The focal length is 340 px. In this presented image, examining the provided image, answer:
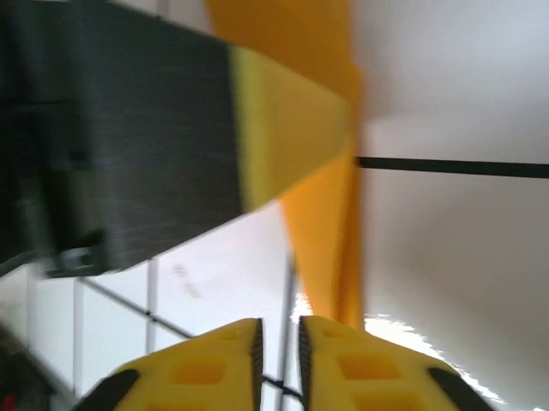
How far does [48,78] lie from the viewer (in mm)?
73

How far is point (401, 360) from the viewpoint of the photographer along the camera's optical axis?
0.07m

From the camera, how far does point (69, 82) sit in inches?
2.88

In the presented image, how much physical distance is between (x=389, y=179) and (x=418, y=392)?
76 mm

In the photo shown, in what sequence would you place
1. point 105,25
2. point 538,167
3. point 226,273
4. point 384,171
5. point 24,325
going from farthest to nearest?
point 24,325, point 226,273, point 384,171, point 538,167, point 105,25

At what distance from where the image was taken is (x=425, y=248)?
0.11m

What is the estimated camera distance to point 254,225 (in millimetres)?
155

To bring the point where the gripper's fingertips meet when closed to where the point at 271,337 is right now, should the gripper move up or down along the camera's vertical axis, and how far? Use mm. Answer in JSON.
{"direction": "down", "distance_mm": 24}

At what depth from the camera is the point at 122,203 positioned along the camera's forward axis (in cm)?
7.4

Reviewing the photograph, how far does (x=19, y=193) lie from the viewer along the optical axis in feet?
0.26

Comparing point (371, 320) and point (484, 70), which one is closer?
point (484, 70)

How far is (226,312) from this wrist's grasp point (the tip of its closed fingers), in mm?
82

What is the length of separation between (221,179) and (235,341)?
0.118ft

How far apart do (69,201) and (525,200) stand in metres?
0.12

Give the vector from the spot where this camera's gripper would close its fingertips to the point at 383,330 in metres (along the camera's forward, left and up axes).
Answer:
(0.028, -0.037, -0.009)

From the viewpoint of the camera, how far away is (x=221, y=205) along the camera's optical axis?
0.250 feet

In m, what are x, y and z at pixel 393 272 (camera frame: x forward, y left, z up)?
(0.118, -0.042, -0.022)

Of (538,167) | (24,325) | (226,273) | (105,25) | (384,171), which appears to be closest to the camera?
(105,25)

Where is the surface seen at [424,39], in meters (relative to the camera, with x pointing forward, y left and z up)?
(0.109, -0.049, 0.055)

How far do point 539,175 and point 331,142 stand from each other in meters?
0.06

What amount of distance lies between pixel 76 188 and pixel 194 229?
0.107 ft

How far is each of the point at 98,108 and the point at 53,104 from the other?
0.54 inches

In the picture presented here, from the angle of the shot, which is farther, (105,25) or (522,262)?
(522,262)

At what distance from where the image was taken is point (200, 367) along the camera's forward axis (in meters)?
0.07

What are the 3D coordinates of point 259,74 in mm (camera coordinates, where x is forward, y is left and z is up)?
(71, 3, 28)

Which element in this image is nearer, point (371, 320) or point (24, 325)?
point (371, 320)

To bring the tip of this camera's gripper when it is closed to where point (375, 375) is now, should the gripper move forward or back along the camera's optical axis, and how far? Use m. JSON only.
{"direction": "back", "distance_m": 0.022}
